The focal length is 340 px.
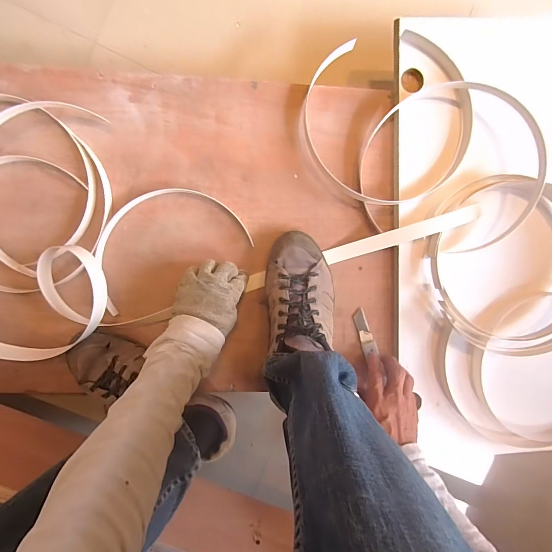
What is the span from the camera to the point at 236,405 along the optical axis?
0.720 m

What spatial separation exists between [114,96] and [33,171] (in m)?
0.159

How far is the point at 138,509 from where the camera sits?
10.56 inches

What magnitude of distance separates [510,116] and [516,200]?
124 millimetres

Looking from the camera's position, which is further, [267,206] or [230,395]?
[230,395]

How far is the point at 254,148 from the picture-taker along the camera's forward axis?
0.521 m

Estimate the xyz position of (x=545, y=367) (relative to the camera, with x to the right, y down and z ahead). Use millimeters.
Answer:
(438, 149, 557)

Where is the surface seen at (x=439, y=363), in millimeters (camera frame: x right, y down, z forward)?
(262, 141, 548)

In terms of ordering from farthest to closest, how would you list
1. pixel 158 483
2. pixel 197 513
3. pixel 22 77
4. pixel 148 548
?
pixel 22 77 → pixel 197 513 → pixel 148 548 → pixel 158 483

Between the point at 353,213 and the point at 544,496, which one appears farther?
the point at 544,496

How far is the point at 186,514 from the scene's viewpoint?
420 millimetres

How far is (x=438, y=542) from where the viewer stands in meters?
0.176

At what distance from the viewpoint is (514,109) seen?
50.3cm

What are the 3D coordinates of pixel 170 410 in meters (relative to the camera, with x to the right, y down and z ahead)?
(-0.105, 0.134, 0.341)

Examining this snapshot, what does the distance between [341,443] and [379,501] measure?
4.4cm

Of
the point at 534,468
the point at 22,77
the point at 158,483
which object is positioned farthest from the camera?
the point at 534,468

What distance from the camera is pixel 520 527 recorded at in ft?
2.640

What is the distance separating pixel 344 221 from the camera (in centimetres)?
54.3

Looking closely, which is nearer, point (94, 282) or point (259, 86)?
point (94, 282)

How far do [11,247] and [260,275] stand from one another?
1.228ft

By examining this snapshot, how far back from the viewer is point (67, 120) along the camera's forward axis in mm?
493

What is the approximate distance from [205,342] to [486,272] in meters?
0.470

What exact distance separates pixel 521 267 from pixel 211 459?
560mm
